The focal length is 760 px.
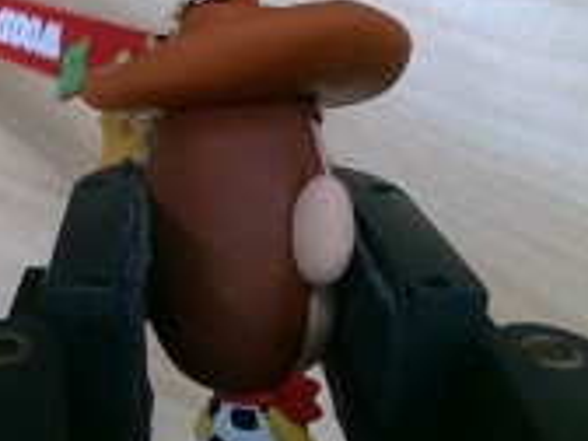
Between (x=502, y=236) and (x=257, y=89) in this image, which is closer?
(x=257, y=89)

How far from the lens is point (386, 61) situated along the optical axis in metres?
0.10

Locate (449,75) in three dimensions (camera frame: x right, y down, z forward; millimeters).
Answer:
(46, -44, 239)

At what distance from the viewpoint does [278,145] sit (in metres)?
0.09

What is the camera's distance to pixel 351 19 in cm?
8.9

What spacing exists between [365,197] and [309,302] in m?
0.02

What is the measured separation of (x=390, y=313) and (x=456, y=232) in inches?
6.55

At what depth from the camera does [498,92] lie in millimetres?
242

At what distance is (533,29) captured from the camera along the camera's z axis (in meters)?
0.24

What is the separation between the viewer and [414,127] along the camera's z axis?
238mm

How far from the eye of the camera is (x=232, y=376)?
0.09 metres

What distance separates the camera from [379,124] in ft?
0.77

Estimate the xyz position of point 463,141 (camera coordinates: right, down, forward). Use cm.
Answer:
(5.0, -2.4, 24.1)

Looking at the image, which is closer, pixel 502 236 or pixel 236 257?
pixel 236 257

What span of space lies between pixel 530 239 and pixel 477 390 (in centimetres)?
17.5

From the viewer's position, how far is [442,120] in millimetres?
239

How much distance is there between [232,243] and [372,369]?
0.070ft

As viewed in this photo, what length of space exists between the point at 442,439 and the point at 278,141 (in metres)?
0.04

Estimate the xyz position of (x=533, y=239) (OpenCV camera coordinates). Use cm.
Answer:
(7.1, 0.6, 24.5)

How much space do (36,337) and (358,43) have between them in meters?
0.05
